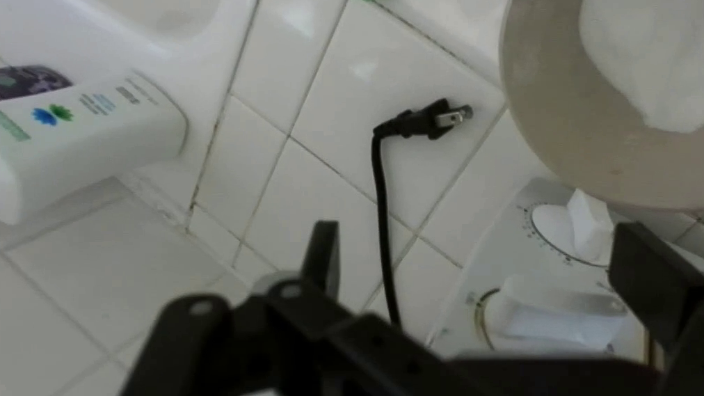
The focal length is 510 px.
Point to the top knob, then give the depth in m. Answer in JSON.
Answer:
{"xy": [553, 320], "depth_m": 0.146}

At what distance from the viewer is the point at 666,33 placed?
211 millimetres

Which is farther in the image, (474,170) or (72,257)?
(72,257)

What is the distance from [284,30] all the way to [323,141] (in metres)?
0.075

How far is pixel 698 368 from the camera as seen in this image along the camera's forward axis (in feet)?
0.269

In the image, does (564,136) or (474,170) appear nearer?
(564,136)

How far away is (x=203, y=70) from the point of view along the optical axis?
0.373 meters

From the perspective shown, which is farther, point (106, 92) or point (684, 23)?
point (106, 92)

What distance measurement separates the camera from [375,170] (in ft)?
1.050

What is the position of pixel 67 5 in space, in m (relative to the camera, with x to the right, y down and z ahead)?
(-0.227, -0.154, 0.419)

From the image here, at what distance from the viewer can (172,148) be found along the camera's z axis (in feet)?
1.314

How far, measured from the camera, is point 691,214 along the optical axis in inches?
9.77

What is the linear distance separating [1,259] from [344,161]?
0.245 metres

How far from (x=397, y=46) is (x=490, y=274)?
0.163 m

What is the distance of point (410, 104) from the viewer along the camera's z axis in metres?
0.302

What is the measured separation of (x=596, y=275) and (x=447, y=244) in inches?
5.35

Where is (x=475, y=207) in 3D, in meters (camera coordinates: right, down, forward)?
(0.075, 0.005, 0.306)

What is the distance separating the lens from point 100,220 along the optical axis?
42.3cm
